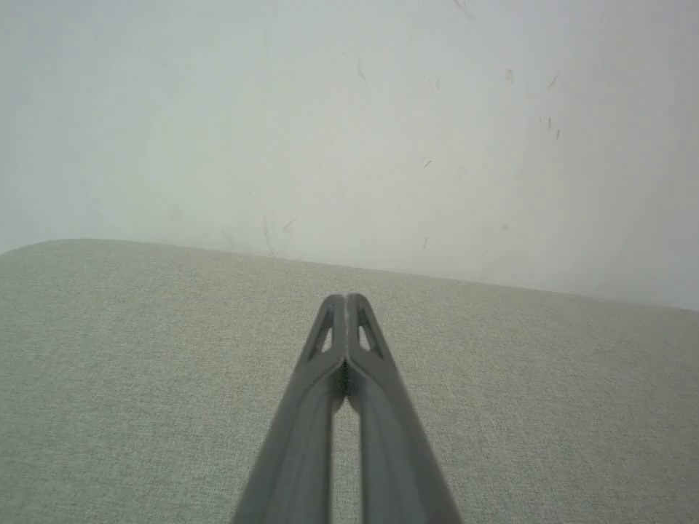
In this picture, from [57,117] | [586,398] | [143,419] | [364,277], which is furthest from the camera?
[57,117]

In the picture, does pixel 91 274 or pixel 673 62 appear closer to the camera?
pixel 91 274

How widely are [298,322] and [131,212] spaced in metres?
0.421

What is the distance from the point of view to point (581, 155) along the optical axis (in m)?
0.528

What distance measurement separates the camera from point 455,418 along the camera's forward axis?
0.808 ft

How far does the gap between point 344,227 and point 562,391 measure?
389 mm

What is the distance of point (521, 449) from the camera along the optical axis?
0.231 meters

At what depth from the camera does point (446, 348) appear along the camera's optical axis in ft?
1.017

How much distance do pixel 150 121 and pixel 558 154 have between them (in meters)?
0.601

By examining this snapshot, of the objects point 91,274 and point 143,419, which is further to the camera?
point 91,274

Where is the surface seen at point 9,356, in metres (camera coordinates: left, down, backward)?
(0.245, 0.069, -0.257)

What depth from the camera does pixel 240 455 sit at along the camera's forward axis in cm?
20.8

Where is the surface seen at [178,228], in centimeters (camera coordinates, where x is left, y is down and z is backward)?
(28.2, -5.6, -59.4)

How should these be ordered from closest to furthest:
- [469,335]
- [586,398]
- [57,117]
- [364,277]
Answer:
1. [586,398]
2. [469,335]
3. [364,277]
4. [57,117]

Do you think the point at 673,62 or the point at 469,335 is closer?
the point at 469,335

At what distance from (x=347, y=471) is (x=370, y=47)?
18.85 inches

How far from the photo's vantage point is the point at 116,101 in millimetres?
498

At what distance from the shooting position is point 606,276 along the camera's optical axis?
0.631 m

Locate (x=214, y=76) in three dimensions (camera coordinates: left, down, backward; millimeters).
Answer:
(184, -253, -482)

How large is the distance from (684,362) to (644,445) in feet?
0.498

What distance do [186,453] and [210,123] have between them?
44.6 cm

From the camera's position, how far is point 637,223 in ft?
1.905

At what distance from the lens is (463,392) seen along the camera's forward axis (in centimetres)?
26.8
